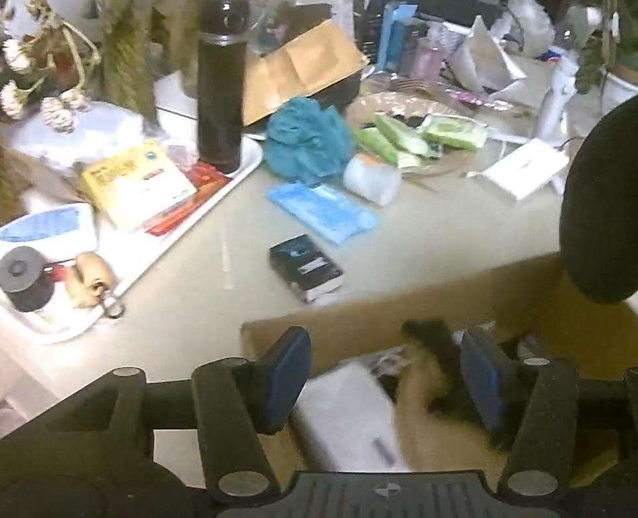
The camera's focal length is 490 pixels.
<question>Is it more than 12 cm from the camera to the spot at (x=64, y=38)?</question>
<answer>Yes.</answer>
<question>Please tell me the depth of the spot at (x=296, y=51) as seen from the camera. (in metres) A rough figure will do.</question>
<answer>0.71</answer>
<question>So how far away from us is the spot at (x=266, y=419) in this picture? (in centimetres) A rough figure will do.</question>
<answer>11</answer>
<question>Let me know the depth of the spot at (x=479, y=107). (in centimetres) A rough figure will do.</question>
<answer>88</answer>
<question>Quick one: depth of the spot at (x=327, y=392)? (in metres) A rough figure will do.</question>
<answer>0.27</answer>
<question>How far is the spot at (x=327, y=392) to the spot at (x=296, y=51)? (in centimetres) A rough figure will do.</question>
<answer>59</answer>
